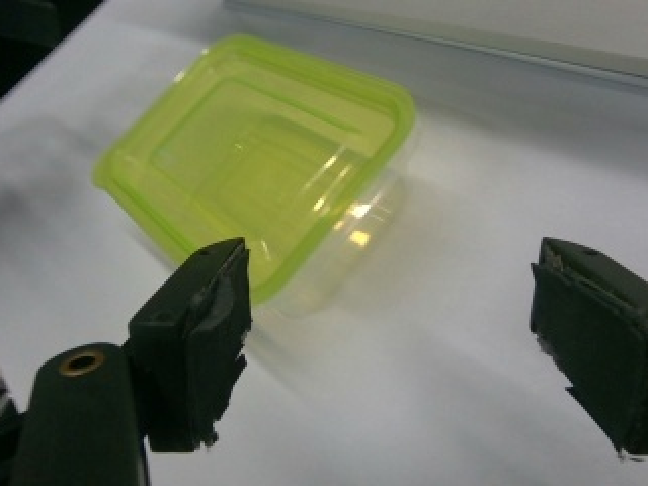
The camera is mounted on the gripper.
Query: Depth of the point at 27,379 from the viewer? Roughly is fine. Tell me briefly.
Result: Looks like 26 centimeters.
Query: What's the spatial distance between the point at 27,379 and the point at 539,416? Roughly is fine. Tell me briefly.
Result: approx 27 centimeters
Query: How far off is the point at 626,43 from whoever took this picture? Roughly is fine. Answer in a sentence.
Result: The point at 626,43 sits about 18 centimeters away.
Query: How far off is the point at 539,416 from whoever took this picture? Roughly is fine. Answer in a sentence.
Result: It's roughly 14 centimeters from the lens.
